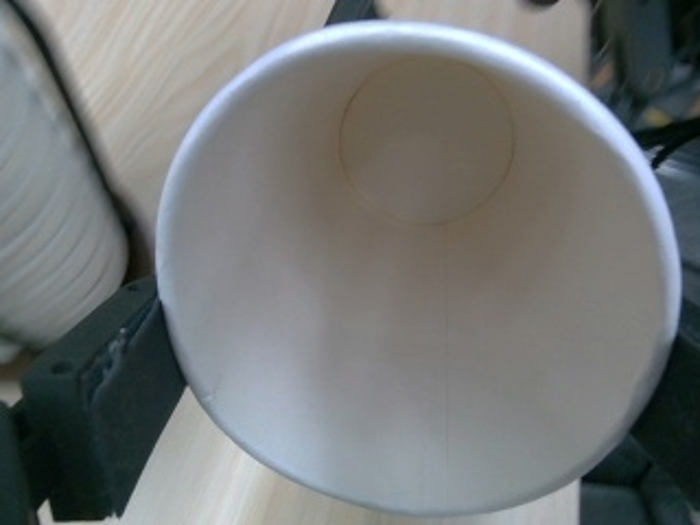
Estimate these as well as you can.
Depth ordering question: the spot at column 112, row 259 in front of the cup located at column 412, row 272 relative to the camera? no
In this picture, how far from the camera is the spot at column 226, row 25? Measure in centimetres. about 32 centimetres
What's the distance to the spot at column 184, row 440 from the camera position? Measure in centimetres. about 19 centimetres
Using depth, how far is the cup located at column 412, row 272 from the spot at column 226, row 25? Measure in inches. about 10 inches
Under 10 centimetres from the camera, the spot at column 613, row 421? yes
